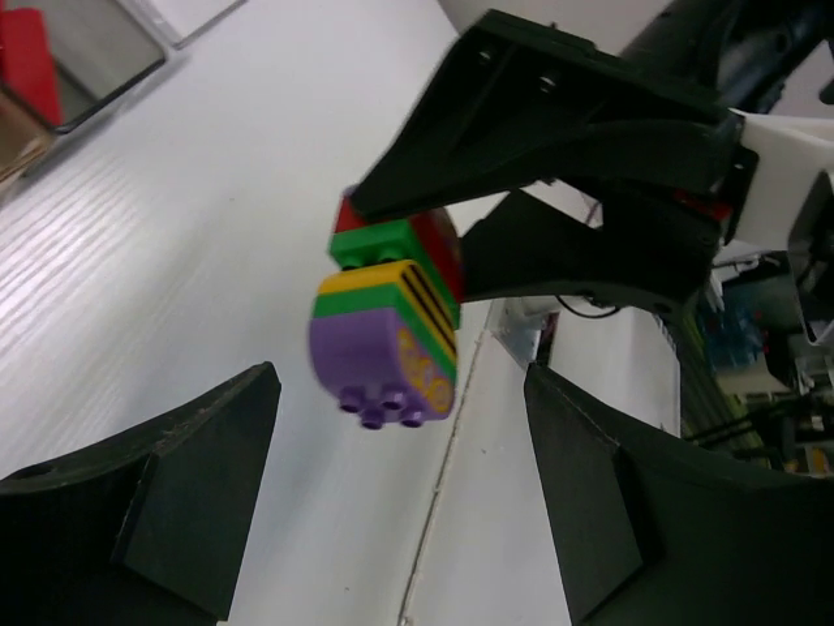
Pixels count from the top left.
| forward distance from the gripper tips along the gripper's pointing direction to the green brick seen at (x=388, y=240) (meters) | 0.054 |
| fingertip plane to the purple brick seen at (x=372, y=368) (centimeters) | 1.0 |
